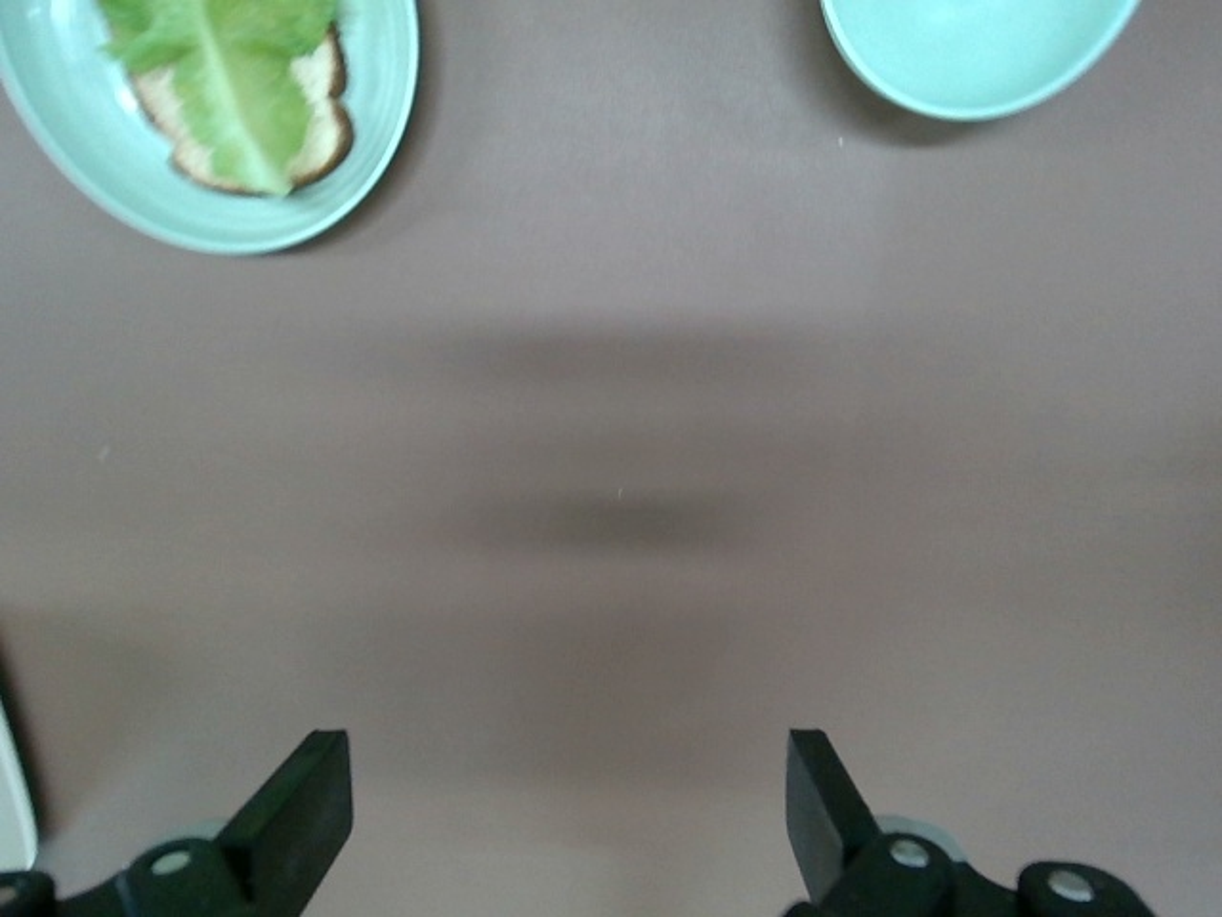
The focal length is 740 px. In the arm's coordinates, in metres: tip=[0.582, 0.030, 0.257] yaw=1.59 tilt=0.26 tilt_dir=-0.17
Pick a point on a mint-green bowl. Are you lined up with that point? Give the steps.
Mint-green bowl: pixel (948, 58)
Where the gripper would land: (620, 419)
Error right in the picture ≈ 0.155 m
Error up in the picture ≈ 0.174 m
Picture right, in the arm's axes = (cos(yaw), sin(yaw)) = (cos(1.59), sin(1.59)) = (-0.019, 1.000)
Picture up, in the arm's axes = (-sin(yaw), cos(yaw)) = (-1.000, -0.019)
Move = error right × picture right + error up × picture up = 0.155 × (-0.019, 1.000) + 0.174 × (-1.000, -0.019) = (-0.177, 0.152) m
Goal = tip + move = (0.582, 0.030) + (-0.177, 0.152) = (0.405, 0.182) m
Distance to move = √((-0.177)² + 0.152²) = 0.233 m
Lined up (within 0.02 m)? 0.233 ≥ 0.02, so no
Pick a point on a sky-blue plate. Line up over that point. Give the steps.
Sky-blue plate: pixel (73, 100)
Where the gripper would land: (620, 419)
Error right in the picture ≈ -0.264 m
Error up in the picture ≈ 0.167 m
Picture right, in the arm's axes = (cos(yaw), sin(yaw)) = (cos(1.59), sin(1.59)) = (-0.019, 1.000)
Picture up, in the arm's axes = (-sin(yaw), cos(yaw)) = (-1.000, -0.019)
Move = error right × picture right + error up × picture up = -0.264 × (-0.019, 1.000) + 0.167 × (-1.000, -0.019) = (-0.162, -0.267) m
Goal = tip + move = (0.582, 0.030) + (-0.162, -0.267) = (0.420, -0.237) m
Distance to move = √((-0.162)² + (-0.267)²) = 0.312 m
Lined up before moving (within 0.02 m)? 0.312 ≥ 0.02, so no
